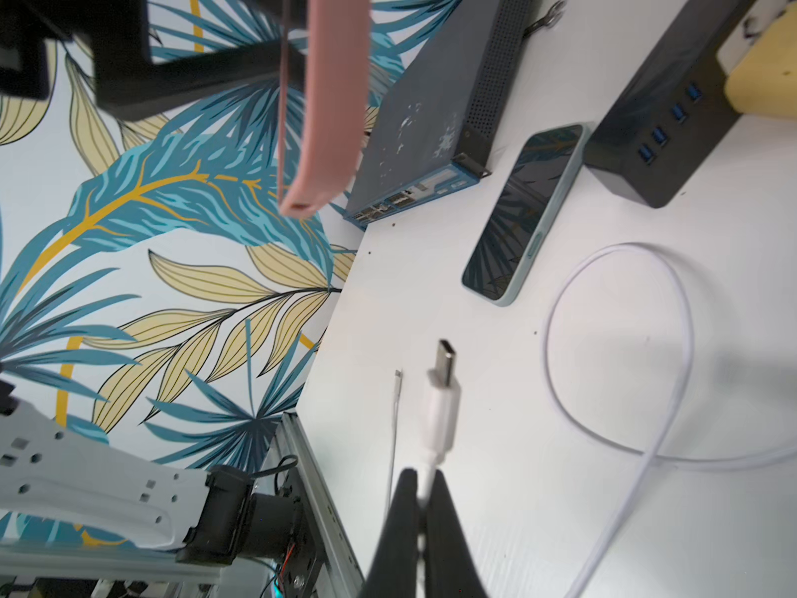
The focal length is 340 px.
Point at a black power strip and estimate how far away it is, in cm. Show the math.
Pixel: (671, 115)
Opposite edges: (641, 65), (729, 128)
Size in pixels = √((729 - 641)² + (128 - 65)²) = 108 px
True size ≈ 5.5 cm
Depth = focal length · true size / size in pixels = 340 · 5.5 / 108 = 17.3 cm
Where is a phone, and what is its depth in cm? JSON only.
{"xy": [542, 177], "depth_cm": 27.8}
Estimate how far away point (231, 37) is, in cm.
65.5
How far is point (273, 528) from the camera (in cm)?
40.2
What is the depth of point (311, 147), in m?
0.061
